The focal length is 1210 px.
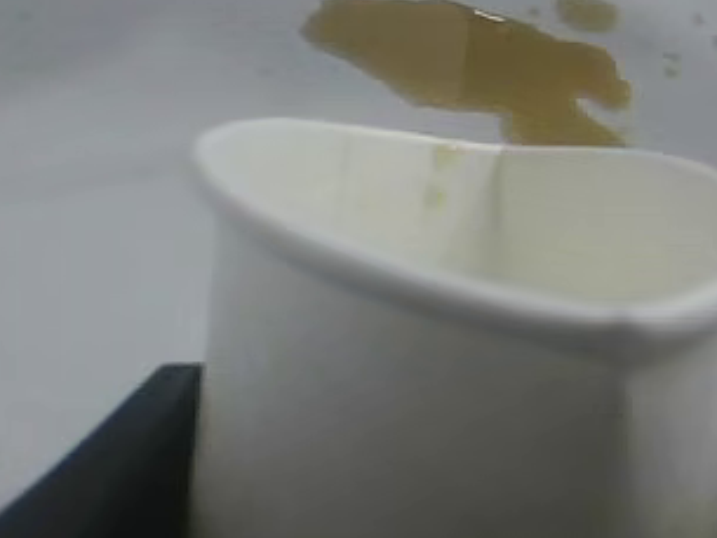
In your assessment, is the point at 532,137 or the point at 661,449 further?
the point at 532,137

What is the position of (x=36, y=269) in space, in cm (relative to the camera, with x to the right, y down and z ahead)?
(-5.7, 0.0, 22.2)

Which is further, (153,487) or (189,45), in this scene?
(189,45)

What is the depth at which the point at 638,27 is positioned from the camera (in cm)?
29.9

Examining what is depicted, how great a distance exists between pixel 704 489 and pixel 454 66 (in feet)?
0.62

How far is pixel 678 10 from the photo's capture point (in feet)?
1.00

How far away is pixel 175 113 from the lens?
0.26m

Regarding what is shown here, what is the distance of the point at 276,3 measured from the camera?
0.29 m

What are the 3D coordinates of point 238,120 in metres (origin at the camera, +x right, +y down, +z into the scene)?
(-0.025, -0.031, 0.256)

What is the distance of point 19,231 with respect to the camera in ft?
0.75

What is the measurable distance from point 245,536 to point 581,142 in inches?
6.81

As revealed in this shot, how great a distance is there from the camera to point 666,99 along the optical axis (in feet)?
0.91

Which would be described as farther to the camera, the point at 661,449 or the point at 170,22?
the point at 170,22

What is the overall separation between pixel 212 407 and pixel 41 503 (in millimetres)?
23

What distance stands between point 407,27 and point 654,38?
6.3 cm

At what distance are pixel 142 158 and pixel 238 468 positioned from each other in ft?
0.48

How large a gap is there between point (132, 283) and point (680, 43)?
153 millimetres

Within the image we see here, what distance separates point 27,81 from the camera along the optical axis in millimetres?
263

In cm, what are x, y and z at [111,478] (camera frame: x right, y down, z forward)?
(-1.9, 1.6, 9.7)

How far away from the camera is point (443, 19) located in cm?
29.4

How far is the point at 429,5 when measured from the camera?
11.76 inches
